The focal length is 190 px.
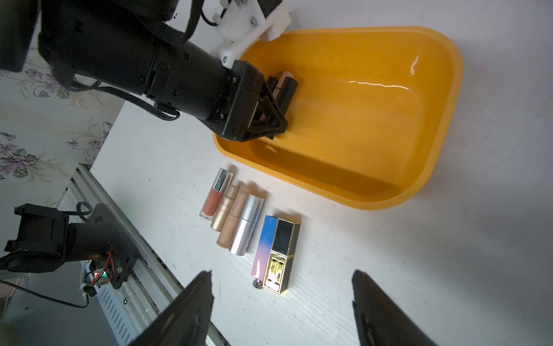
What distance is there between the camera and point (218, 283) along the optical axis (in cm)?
27.1

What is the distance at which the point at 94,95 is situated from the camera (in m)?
0.532

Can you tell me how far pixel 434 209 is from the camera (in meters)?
0.189

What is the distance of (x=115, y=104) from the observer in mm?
575

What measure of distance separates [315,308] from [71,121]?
714 millimetres

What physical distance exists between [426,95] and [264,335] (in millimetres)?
311

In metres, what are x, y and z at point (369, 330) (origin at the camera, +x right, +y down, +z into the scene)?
(0.038, 0.061, 0.080)

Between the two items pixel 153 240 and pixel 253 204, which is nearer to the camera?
pixel 253 204

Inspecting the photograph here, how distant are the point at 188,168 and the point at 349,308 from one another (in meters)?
0.314

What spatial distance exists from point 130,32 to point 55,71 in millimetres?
53

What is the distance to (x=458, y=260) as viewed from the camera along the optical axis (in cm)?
17.4

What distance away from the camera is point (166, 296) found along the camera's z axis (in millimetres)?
304

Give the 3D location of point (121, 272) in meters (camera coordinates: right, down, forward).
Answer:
(-0.279, 0.167, 0.345)

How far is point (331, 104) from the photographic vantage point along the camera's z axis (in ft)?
0.853

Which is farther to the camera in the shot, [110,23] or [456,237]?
[456,237]

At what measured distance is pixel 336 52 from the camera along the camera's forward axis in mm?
234

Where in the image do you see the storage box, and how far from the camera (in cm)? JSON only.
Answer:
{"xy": [389, 125], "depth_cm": 22.3}

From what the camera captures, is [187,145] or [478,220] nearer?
[478,220]
